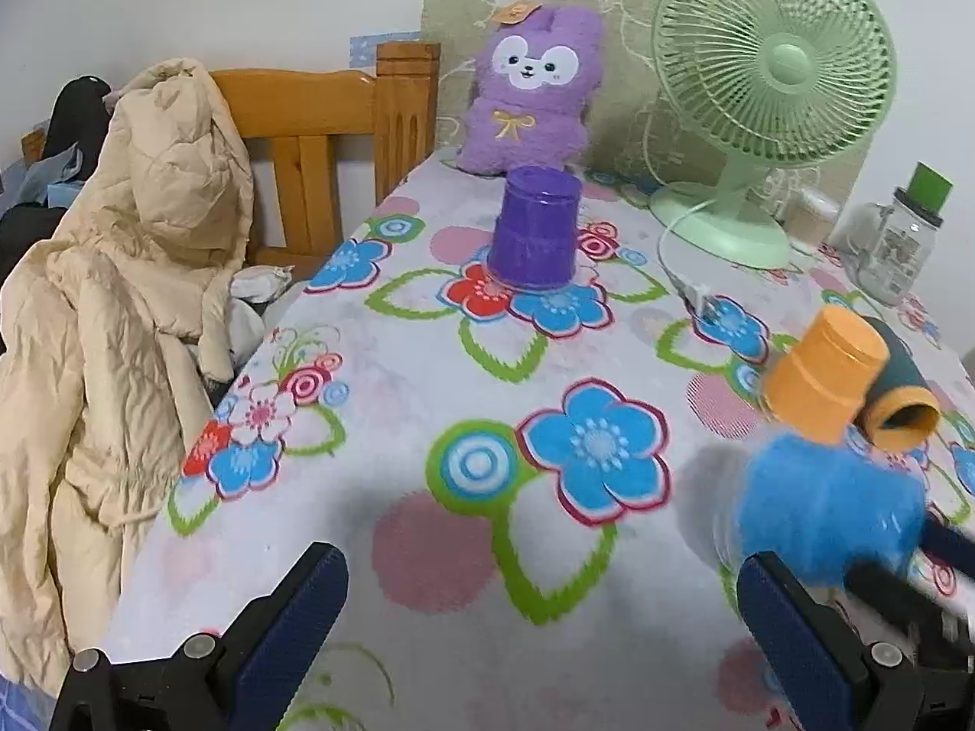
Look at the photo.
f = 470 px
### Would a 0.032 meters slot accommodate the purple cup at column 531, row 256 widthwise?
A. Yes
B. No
B

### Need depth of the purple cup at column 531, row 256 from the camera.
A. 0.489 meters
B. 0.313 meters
B

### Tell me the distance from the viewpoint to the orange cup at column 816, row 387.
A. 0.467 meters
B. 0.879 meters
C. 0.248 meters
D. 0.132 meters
C

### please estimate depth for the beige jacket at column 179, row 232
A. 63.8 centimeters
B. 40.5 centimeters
B

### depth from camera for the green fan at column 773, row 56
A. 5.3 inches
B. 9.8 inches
B

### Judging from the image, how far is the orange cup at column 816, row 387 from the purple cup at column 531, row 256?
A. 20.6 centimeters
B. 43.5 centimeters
A

